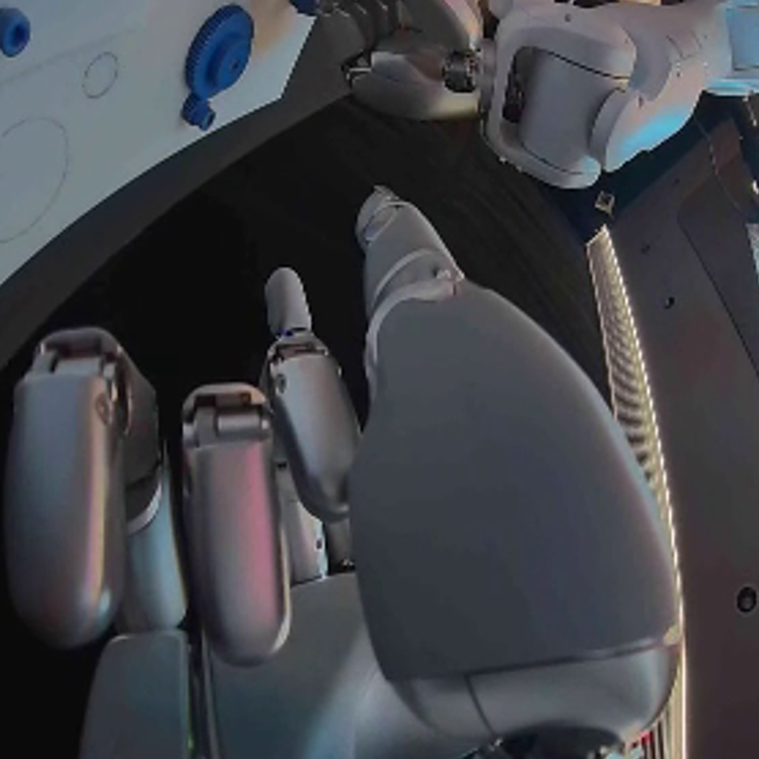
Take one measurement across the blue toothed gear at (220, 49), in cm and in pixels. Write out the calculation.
Actual span ≈ 6.1 cm
Opposite edges: (196, 99), (242, 8)
Apparent span = √((242 - 196)² + (99 - 8)²) = 102 px
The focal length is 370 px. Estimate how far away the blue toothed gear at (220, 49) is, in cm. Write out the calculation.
Depth = focal length × actual span / apparent span = 370 × 6.1 / 102 = 22.1 cm
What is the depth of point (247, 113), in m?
0.332
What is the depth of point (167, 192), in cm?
30.5
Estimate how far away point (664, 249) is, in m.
1.840
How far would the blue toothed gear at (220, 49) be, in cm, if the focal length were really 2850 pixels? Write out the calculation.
Depth = focal length × actual span / apparent span = 2850 × 6.1 / 102 = 170.4 cm
